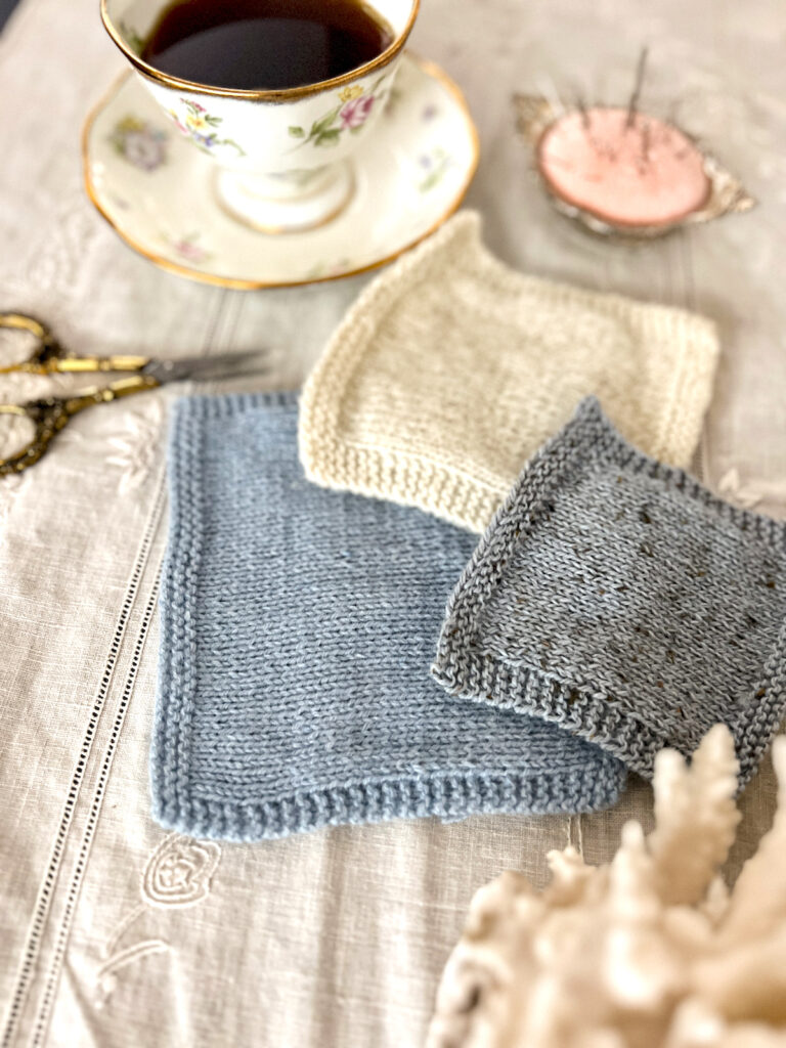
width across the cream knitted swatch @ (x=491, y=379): 0.140 meters.
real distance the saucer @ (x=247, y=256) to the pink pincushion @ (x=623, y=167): 0.142 meters.
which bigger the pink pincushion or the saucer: The saucer.
